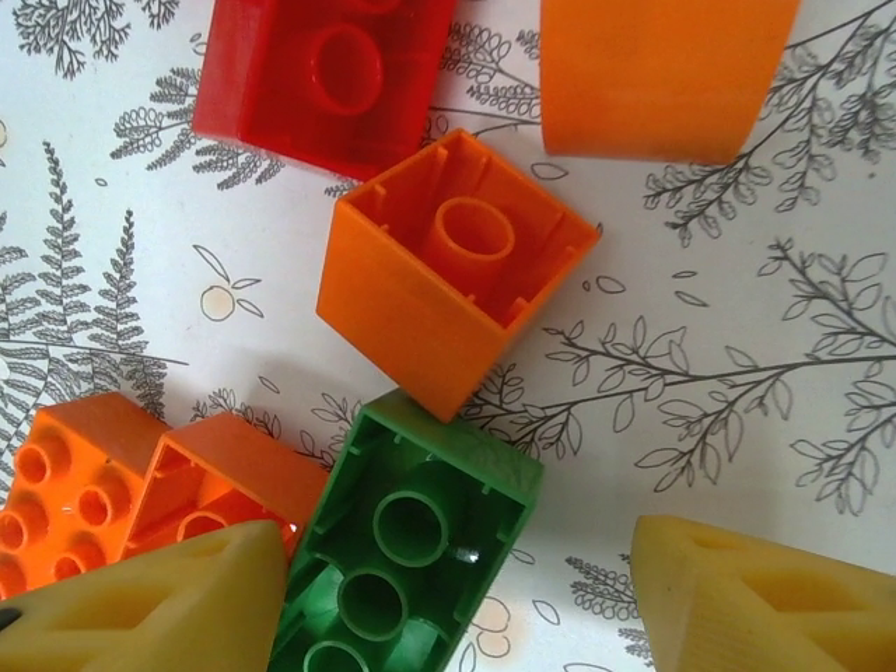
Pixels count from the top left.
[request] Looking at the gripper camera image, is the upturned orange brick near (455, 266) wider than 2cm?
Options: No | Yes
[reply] Yes
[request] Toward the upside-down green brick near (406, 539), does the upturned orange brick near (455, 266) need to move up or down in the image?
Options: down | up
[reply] down
